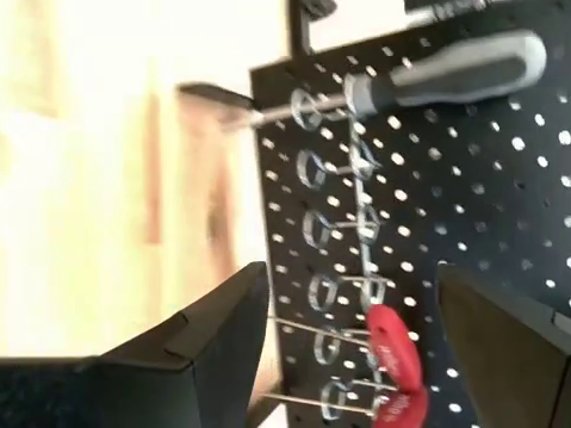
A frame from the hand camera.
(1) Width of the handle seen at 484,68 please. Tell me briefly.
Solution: I'd say 3.0 cm.
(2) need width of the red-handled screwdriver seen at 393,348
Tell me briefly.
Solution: The red-handled screwdriver seen at 393,348: about 2.3 cm.
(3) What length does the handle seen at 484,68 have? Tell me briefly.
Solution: Somewhere around 10.8 cm.
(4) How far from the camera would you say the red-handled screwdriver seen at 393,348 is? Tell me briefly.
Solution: Around 22.7 cm.
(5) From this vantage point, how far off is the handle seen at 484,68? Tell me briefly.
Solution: Depth: 19.6 cm.
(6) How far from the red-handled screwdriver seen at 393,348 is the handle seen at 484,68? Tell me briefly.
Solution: approx 16.2 cm
